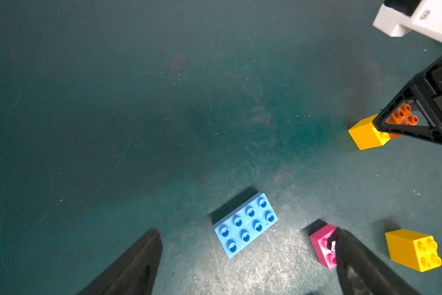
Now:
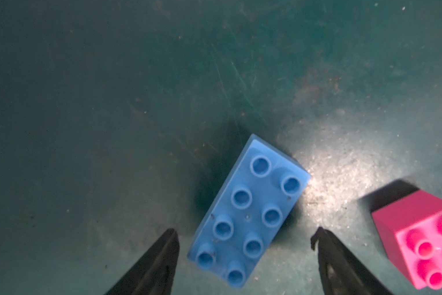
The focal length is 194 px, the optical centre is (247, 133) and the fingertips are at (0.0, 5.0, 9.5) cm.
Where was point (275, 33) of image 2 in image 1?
[266, 152]
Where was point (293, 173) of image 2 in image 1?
[273, 213]
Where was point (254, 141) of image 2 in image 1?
[263, 194]
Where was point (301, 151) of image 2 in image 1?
[277, 204]
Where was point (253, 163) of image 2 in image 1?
[261, 202]
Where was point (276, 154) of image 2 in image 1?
[268, 202]
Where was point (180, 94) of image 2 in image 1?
[225, 175]
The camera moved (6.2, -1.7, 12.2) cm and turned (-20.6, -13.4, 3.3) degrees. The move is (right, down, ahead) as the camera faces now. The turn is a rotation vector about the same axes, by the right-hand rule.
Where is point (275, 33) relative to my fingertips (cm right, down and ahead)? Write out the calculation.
Match in image 1: (266, 152)
Lens distortion: small, but non-square pixels can throw off triangulation
Estimated depth ~ 9.6 cm
Right of the camera ~ 1.4 cm
Down from the camera ~ -4.6 cm
Offset = (right, down, depth) - fingertips = (1.4, -4.6, 9.6) - (0.0, 5.0, 9.5) = (1.4, -9.6, 0.1) cm
Would the fingertips close on that exact spot? no
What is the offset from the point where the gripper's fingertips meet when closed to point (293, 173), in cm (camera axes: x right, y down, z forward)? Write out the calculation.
Match in image 1: (273, 213)
Lens distortion: small, but non-square pixels can throw off triangulation
Estimated depth ~ 8.3 cm
Right of the camera = (x - centre x) * depth / focal length = (293 - 247) * 8.3 / 194 = 2.0 cm
Down from the camera = (y - centre y) * depth / focal length = (173 - 133) * 8.3 / 194 = 1.7 cm
Offset = (right, down, depth) - fingertips = (2.0, 1.7, 8.3) - (0.0, 5.0, 9.5) = (2.0, -3.3, -1.2) cm
Would the fingertips close on that exact spot? no
